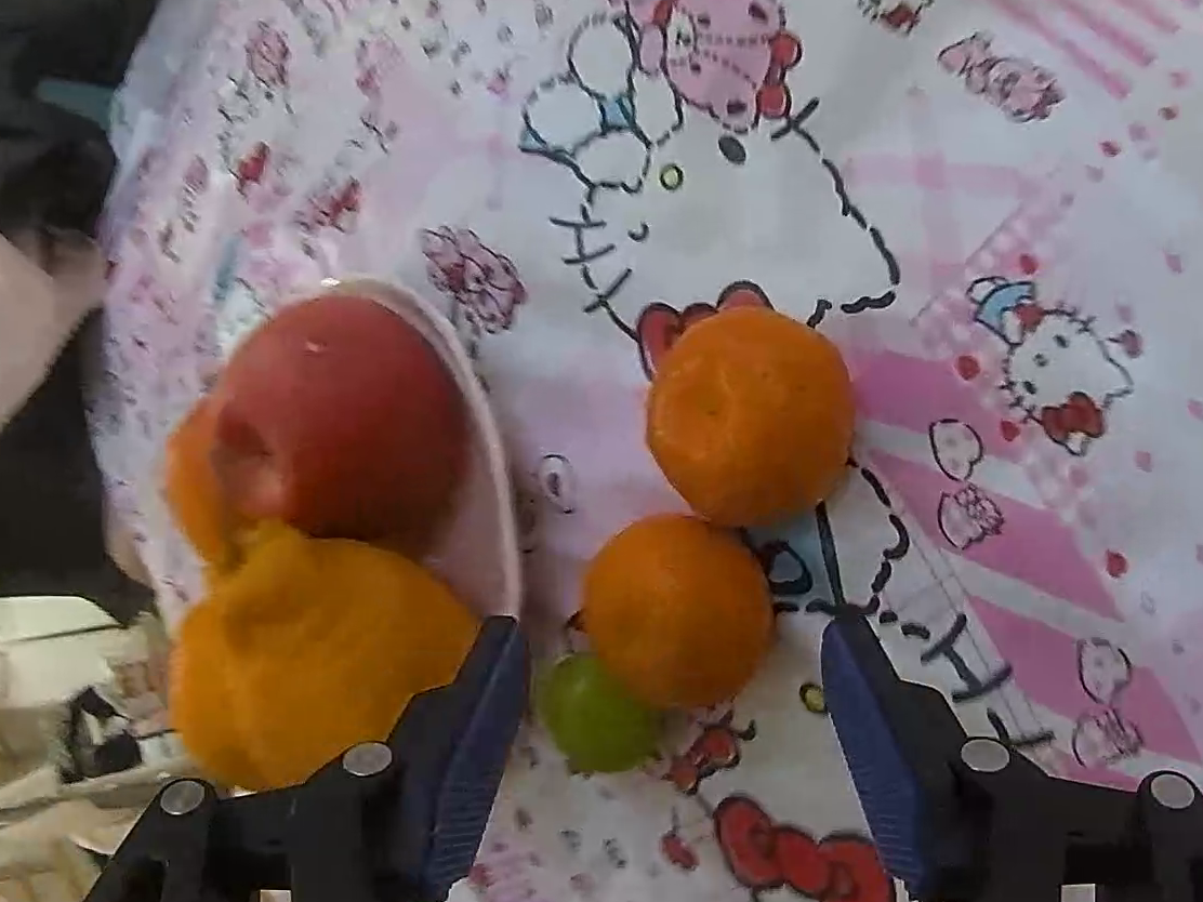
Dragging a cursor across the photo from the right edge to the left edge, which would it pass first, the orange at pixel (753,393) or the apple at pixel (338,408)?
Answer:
the orange
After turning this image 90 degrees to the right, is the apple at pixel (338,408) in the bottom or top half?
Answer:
top
